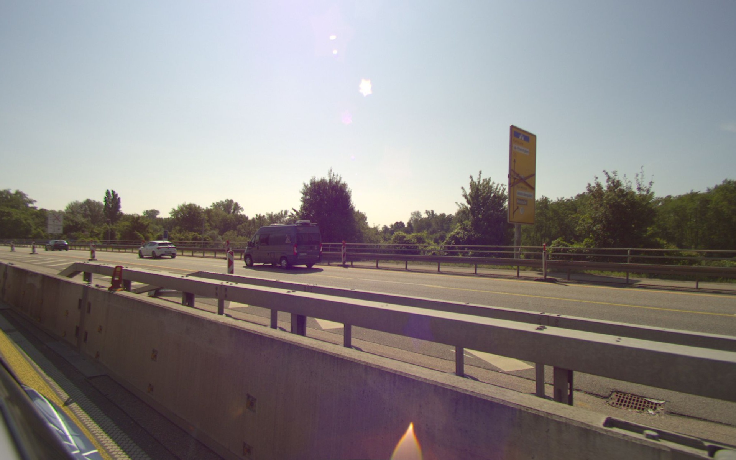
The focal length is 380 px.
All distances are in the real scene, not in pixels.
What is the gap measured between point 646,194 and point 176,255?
31762mm

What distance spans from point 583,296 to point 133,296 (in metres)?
13.6

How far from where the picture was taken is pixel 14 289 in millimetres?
7839

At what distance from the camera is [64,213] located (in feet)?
250

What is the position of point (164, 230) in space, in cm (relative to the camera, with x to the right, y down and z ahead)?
(-2496, 19, 4817)

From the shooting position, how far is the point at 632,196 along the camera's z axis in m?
18.6

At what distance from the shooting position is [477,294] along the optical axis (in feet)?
39.6

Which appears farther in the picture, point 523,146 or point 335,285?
point 523,146

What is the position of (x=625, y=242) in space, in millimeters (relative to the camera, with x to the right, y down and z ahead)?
(12899, 632, 18766)

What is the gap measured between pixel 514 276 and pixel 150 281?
16044 millimetres

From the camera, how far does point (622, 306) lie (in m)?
10.0

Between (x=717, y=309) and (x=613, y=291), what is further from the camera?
(x=613, y=291)

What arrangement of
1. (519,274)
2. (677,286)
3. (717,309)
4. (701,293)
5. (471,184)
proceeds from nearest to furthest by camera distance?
(717,309), (701,293), (677,286), (519,274), (471,184)

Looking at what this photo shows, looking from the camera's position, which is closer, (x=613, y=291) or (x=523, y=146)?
(x=613, y=291)

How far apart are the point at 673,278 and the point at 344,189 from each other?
21.8 meters

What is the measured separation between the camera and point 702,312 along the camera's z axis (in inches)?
358

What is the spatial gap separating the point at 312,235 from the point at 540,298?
39.1ft

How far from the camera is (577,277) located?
16.6 m

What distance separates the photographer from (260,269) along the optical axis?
22.1 meters

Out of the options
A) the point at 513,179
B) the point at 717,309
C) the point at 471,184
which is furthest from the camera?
the point at 471,184

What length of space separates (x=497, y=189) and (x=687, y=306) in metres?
16.2

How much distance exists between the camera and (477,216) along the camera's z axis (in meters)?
25.0

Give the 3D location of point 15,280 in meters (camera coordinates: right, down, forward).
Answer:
(-7.00, 1.02, 7.72)
